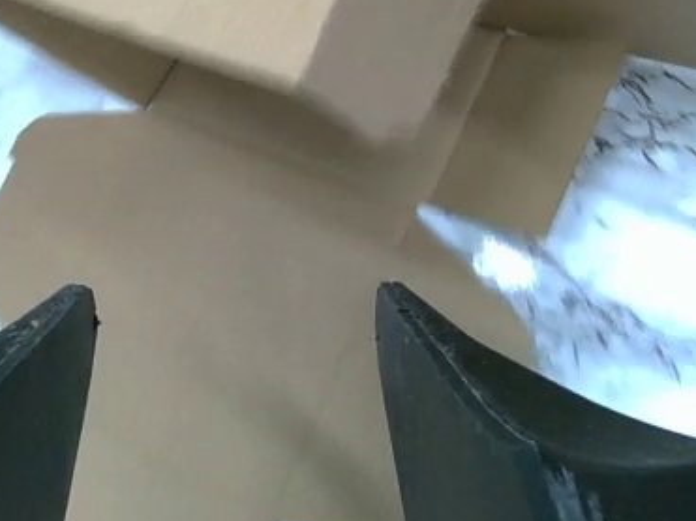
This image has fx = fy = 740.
estimated depth of pixel <419, 398>: 11.4 centimetres
pixel <186, 313> z-depth: 23.3 centimetres
pixel <49, 220> distance from viewpoint: 25.4 centimetres
farther object (pixel <644, 403> | pixel <75, 180>): pixel <75, 180>
d(pixel <49, 220>, pixel <644, 403>): 19.6 centimetres
pixel <361, 199> distance to camera: 22.3 centimetres
depth reading for pixel <460, 150>: 21.6 centimetres
